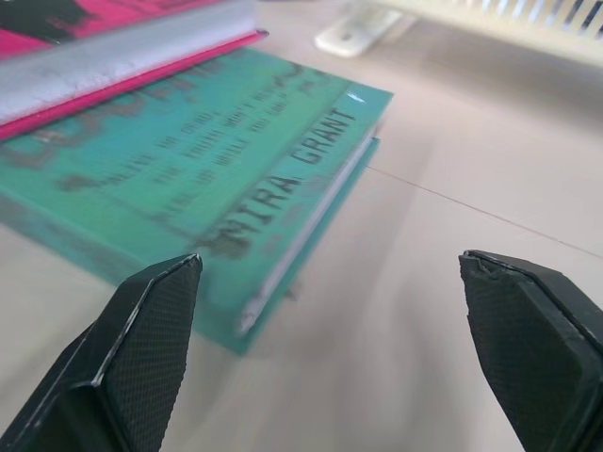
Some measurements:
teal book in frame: Y.
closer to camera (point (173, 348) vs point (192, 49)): Point (173, 348).
